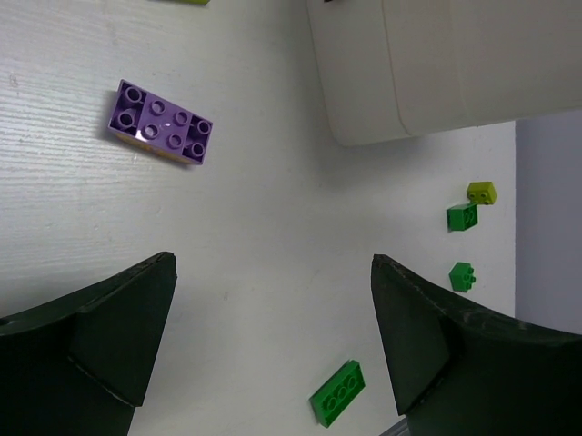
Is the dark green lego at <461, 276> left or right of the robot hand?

right

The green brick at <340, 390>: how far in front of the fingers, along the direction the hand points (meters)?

0.012 m

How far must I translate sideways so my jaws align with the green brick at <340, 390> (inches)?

2.4 in to the right

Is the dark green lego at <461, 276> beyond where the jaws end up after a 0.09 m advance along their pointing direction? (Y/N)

Y

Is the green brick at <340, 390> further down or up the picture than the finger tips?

down

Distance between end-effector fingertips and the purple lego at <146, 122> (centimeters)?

13.3 cm

